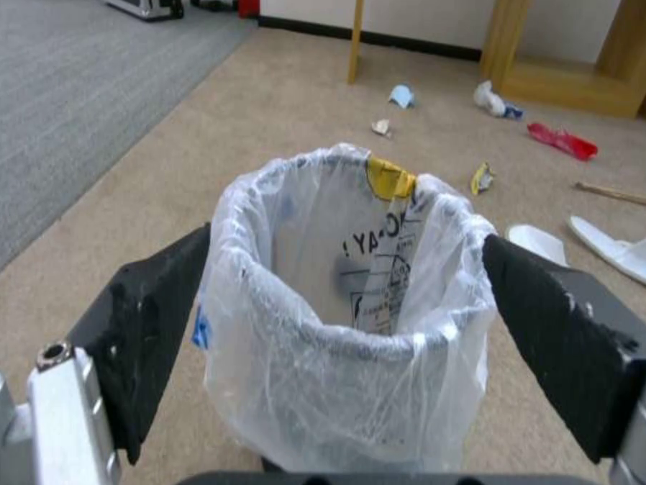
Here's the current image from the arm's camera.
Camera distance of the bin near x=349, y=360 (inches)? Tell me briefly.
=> Depth: 10.1 inches.
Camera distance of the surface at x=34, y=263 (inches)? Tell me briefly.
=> Depth: 24.8 inches.
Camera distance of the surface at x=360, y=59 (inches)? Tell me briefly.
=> Depth: 68.4 inches.
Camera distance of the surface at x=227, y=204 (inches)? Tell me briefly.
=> Depth: 13.2 inches.
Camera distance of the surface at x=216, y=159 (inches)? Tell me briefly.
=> Depth: 37.4 inches.
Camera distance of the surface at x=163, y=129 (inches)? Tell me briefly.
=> Depth: 40.7 inches.
